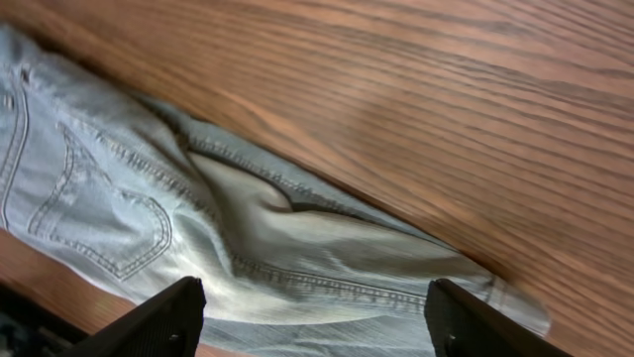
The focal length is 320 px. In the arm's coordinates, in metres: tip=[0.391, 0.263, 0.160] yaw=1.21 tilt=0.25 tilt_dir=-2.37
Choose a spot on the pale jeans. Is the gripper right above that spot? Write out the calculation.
Pale jeans: pixel (153, 201)
Where the gripper would land: (363, 155)
Gap right in the picture ≈ -0.175 m
Gap up in the picture ≈ -0.047 m
Picture right, in the arm's axes = (cos(yaw), sin(yaw)) = (cos(1.21), sin(1.21)) = (0.353, 0.936)
Picture up, in the arm's axes = (-sin(yaw), cos(yaw)) = (-0.936, 0.353)
Move = gap right * picture right + gap up * picture up = -0.175 * (0.353, 0.936) + (-0.047) * (-0.936, 0.353) = (-0.018, -0.180) m
Goal = tip + move = (0.391, 0.263) + (-0.018, -0.180) = (0.373, 0.083) m
Length of the move = sqrt((-0.018)^2 + (-0.180)^2) = 0.181 m
Lined up (within 0.02 m)? 0.181 >= 0.02, so no
